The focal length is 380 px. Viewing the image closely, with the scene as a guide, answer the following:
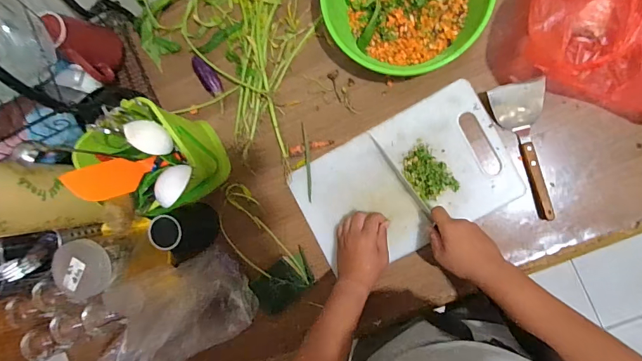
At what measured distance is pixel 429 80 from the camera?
2.174 feet

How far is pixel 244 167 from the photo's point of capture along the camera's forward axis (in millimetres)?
720

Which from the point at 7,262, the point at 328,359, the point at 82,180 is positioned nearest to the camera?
the point at 328,359

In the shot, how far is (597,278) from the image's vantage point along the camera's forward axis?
53.06 inches

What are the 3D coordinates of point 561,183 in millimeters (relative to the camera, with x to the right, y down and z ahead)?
(408, 5, 626)

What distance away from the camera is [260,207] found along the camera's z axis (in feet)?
2.39

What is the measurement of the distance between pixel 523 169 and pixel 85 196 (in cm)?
67.5

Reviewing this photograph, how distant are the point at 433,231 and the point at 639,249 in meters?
1.15

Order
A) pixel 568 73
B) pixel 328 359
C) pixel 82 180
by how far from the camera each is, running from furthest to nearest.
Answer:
pixel 568 73 > pixel 82 180 > pixel 328 359

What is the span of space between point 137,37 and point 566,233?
863 mm

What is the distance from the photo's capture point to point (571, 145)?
623mm

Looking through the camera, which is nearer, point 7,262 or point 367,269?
point 367,269

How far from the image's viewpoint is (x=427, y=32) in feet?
2.14

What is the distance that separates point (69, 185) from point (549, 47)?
0.67 metres

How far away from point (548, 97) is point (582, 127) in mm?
76

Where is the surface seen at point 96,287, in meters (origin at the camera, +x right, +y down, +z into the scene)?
(-0.353, 0.169, 0.622)

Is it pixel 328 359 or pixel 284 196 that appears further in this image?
pixel 284 196

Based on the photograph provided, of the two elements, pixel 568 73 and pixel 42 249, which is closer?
pixel 568 73

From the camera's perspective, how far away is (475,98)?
644 mm

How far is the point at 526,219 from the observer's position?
0.64 m

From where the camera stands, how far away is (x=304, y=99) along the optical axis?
0.71m

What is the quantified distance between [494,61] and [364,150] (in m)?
0.28

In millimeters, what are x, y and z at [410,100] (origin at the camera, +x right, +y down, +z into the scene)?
(161, -142, 675)
